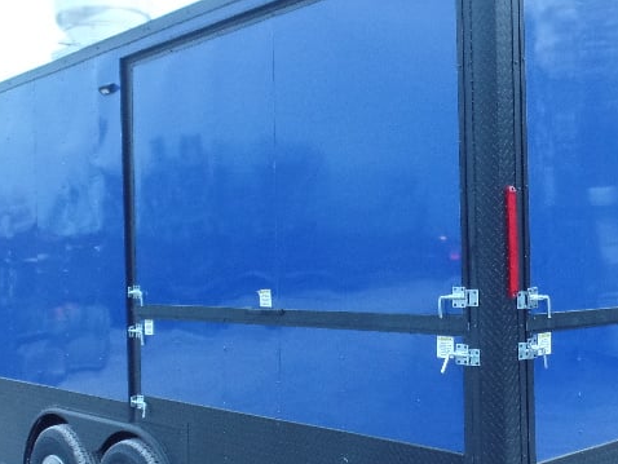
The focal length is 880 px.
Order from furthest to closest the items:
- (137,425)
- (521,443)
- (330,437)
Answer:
(137,425), (330,437), (521,443)

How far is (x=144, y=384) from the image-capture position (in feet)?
17.0

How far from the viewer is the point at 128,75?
5.36 metres

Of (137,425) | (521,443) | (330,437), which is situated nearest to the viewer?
(521,443)

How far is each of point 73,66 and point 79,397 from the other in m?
2.13

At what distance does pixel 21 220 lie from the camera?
6.35 m

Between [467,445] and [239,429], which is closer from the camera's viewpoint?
[467,445]

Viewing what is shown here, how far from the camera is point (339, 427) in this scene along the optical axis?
154 inches

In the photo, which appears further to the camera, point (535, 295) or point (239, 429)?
point (239, 429)

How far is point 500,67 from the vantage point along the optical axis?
131 inches

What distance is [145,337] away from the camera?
515cm

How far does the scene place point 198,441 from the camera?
4723 mm

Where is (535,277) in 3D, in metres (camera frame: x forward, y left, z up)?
(3.45, -0.90, -0.18)

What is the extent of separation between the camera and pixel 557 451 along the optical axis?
3496 mm

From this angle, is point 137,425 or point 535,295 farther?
point 137,425

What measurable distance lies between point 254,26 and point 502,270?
1922mm

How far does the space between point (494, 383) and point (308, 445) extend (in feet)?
3.71

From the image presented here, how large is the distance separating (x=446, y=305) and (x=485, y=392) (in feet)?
1.22

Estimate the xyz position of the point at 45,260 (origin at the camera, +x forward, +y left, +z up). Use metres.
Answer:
(6.07, 1.78, -0.20)

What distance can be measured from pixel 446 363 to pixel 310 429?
0.88 meters

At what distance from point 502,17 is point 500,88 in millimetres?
271

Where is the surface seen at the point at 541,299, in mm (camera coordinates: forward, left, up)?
(3443, -916, -266)

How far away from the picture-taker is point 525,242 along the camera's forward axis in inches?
134
